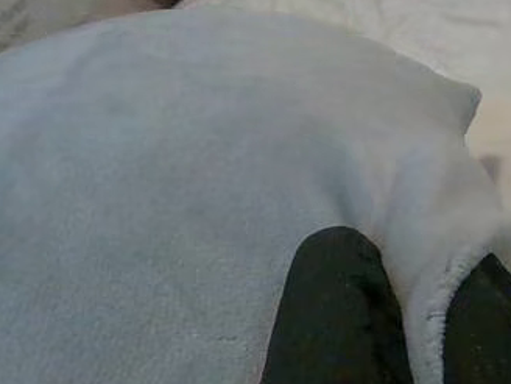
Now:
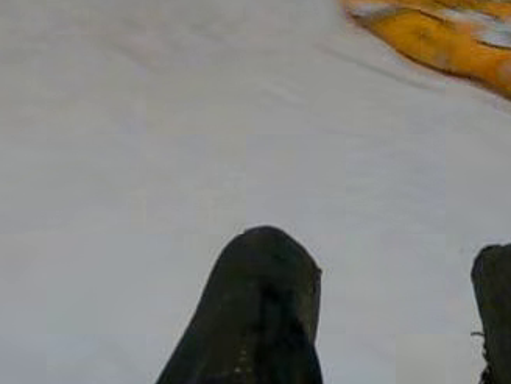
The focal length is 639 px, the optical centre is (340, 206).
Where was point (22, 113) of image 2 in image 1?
hidden
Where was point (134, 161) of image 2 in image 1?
hidden
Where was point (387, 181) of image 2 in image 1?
out of view
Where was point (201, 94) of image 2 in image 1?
out of view
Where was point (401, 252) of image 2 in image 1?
out of view
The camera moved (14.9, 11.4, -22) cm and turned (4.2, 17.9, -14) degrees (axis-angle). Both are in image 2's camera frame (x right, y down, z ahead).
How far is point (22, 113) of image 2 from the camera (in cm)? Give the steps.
Match in image 1: hidden, so can't triangulate
Depth: about 62.2 cm
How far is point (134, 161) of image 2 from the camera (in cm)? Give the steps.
Match in image 1: hidden, so can't triangulate
Depth: about 55.5 cm
